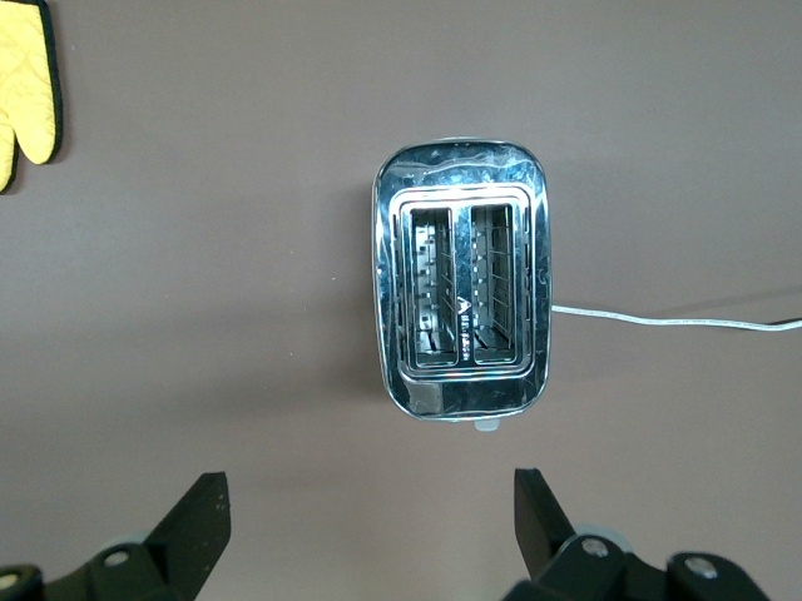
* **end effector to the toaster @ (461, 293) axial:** 264 millimetres
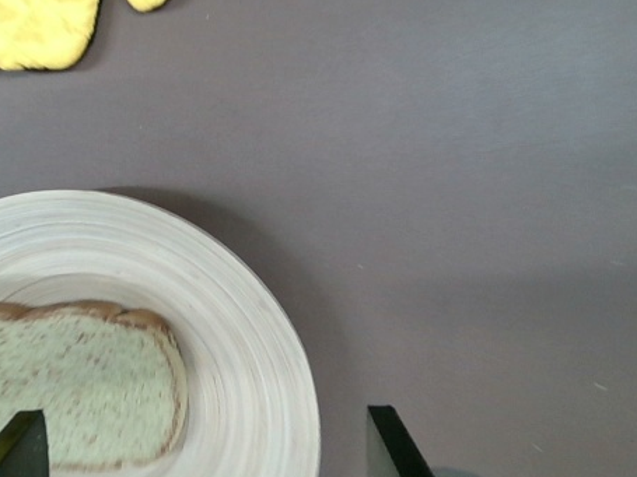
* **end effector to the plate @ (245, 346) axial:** 162 millimetres
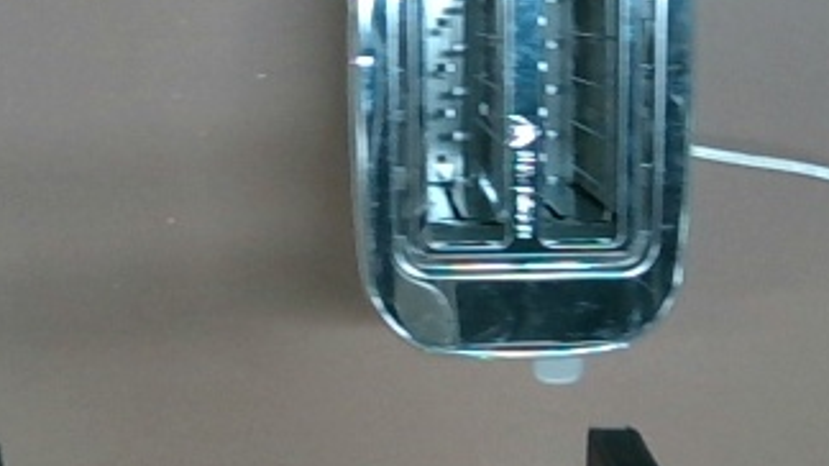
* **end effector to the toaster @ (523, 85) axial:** 292 millimetres
